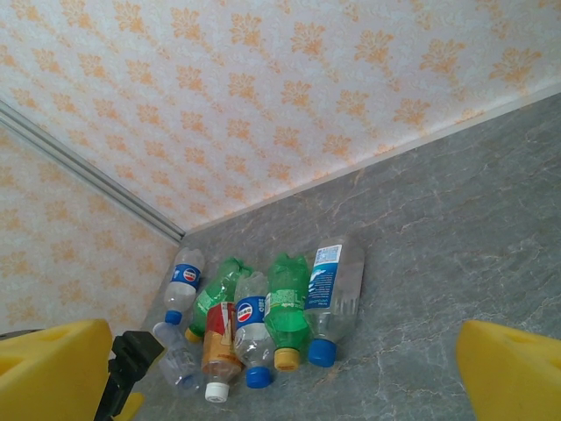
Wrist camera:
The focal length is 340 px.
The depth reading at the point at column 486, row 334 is 8.1 cm.
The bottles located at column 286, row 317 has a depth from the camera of 43.1 cm.
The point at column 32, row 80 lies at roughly 67.3 cm from the camera.
